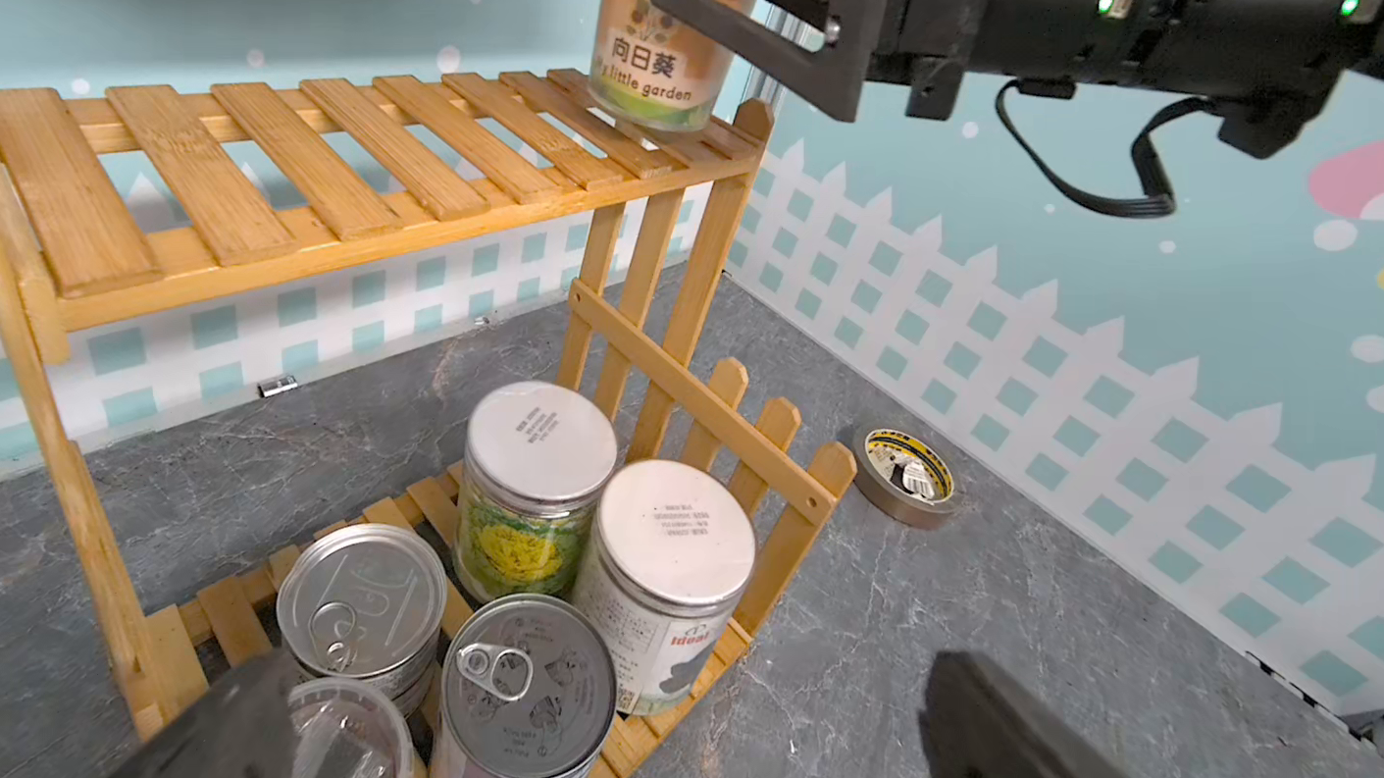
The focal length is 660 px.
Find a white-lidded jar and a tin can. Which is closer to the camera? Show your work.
White-lidded jar: pixel (543, 445), depth ≈ 35.9 cm
Tin can: pixel (530, 687), depth ≈ 27.7 cm
Compare the depths: 27.7 < 35.9
Closer to the camera: tin can
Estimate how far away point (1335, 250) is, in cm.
48.9
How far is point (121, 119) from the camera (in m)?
0.199
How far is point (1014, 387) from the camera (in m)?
0.672
